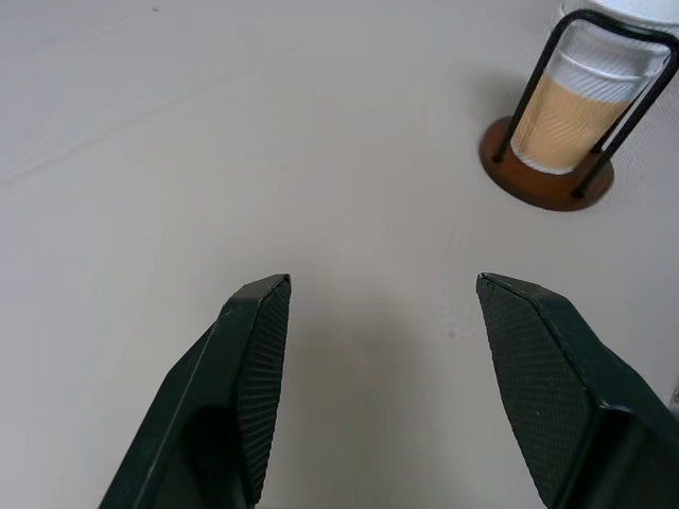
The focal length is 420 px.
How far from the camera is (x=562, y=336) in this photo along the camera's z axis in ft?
0.222

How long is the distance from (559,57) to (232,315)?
0.932 feet

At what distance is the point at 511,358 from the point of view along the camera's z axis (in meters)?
0.084

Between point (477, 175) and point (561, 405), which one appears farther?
point (477, 175)

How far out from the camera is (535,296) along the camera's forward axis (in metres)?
0.078

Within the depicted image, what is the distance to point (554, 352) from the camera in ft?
0.220

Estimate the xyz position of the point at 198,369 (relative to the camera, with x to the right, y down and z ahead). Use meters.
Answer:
(-0.022, 0.018, 0.065)

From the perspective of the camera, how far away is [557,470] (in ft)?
0.219

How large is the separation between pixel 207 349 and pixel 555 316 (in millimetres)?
59

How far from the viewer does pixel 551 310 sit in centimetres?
7.4

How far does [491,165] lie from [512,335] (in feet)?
0.875

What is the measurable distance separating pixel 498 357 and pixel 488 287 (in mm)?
17

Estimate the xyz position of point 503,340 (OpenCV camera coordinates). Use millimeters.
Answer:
(35, 18, 89)

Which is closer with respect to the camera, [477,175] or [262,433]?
[262,433]

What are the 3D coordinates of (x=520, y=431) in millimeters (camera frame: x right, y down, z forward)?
(35, 34, 79)

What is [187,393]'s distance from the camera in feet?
0.204

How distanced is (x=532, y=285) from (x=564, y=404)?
0.028m

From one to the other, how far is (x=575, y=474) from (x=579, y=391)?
0.013 meters

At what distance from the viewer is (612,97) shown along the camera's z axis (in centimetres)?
26.5

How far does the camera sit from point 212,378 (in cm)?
6.3
